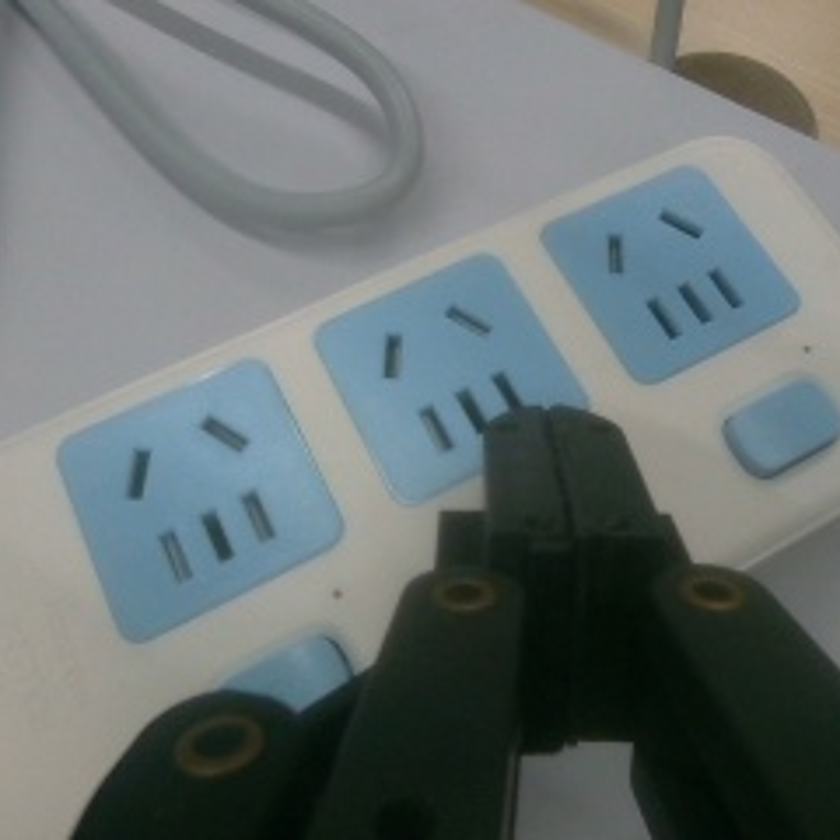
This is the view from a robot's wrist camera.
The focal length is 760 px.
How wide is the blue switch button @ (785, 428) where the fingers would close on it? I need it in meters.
Somewhere near 0.011m.
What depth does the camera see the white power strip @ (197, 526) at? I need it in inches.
Roughly 4.3in from the viewpoint.
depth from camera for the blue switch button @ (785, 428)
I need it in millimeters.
Depth: 118mm.
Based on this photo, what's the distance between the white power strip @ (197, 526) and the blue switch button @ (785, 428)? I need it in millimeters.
Estimated: 90mm.
